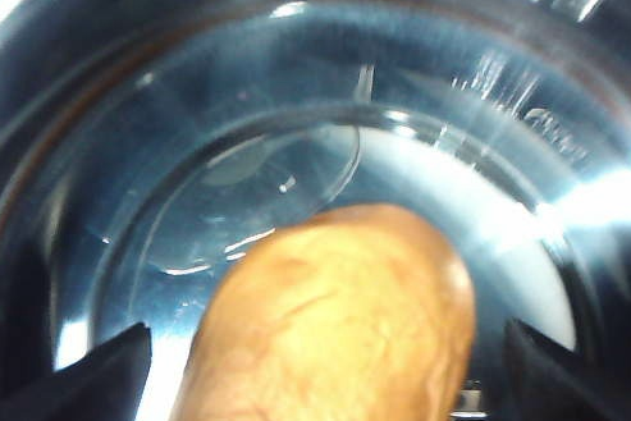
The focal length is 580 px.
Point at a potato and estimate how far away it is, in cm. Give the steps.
Pixel: (324, 376)
Edge pixels: (198, 334), (448, 417)
Apparent span = sqrt((448 - 198)**2 + (417 - 334)**2) = 263 px
True span ~ 4.3 cm
Distance from the camera = focal length * true span / apparent span = 580 * 4.3 / 263 = 9.5 cm
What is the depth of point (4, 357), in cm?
15.1
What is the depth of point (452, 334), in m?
0.10
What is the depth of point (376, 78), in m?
0.16
